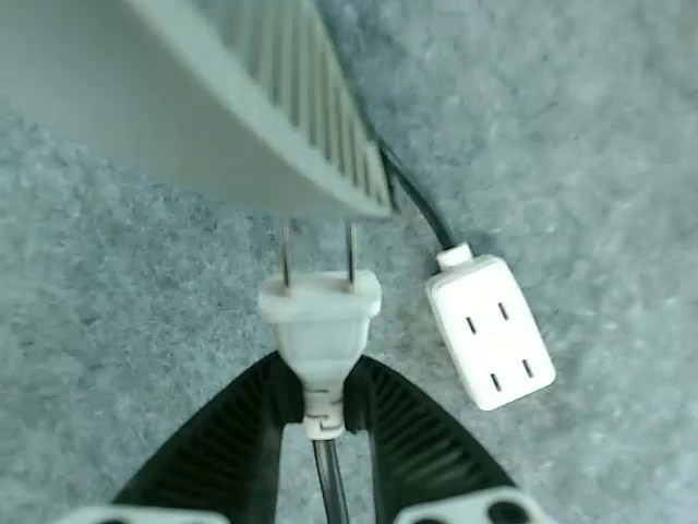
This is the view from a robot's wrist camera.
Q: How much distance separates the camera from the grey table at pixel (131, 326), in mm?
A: Maybe 163 mm.
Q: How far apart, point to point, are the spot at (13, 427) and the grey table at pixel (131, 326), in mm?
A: Estimated: 47 mm.
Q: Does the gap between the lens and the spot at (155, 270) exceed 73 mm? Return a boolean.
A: True
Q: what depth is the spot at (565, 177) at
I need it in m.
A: 0.198 m or so.
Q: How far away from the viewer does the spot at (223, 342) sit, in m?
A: Approximately 0.170 m.
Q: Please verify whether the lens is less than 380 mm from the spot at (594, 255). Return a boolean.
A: True
